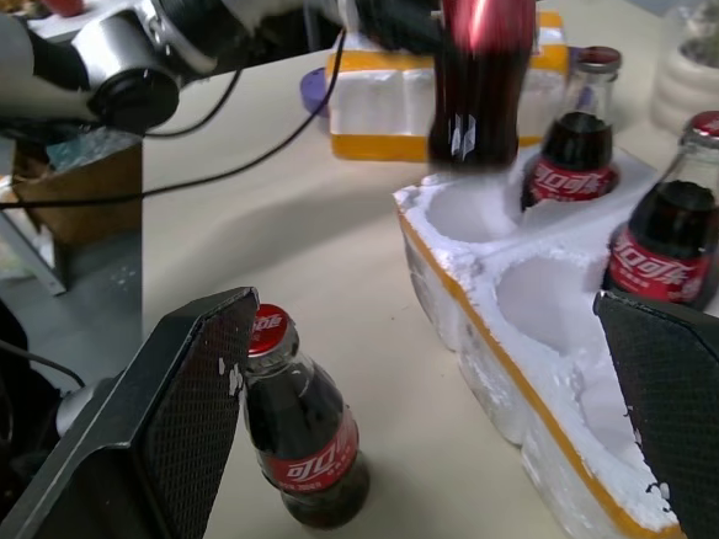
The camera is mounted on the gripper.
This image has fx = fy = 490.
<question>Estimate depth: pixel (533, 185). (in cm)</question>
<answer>Somewhere near 35.7 centimeters.</answer>
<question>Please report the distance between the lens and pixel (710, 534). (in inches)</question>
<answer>Around 2.6 inches.</answer>
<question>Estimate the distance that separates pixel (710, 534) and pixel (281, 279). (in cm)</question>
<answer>They're about 40.0 centimeters apart.</answer>
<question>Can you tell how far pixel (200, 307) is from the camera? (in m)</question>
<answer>The depth is 0.082 meters.</answer>
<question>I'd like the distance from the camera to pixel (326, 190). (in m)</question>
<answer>The camera is 0.535 meters from pixel (326, 190).</answer>
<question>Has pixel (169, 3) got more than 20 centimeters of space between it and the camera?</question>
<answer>yes</answer>
